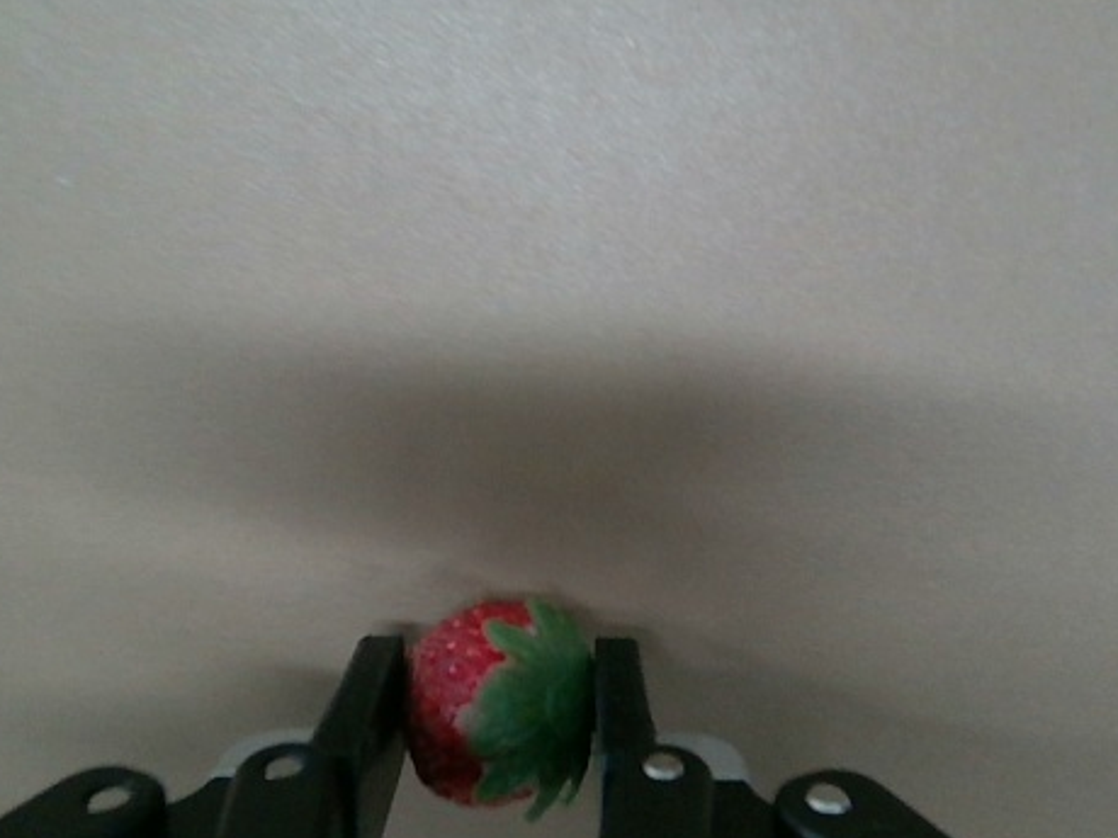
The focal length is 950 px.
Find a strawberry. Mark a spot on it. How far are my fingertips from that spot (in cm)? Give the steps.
Where the fingertips would meet: at (495, 694), depth ≈ 16.4 cm
Strawberry: at (501, 681), depth ≈ 14.0 cm
Forward = object depth - fingertip depth = 14.0 - 16.4 = -2.4 cm
Right of the fingertips ≈ 0.3 cm
Down from the fingertips ≈ -1.1 cm
Distance = sqrt(forward^2 + right^2 + down^2) = sqrt((-2.4)^2 + 0.3^2 + (-1.1)^2) = 2.7 cm
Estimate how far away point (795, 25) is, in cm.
15.5
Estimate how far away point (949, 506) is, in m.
0.16
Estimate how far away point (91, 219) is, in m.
0.16
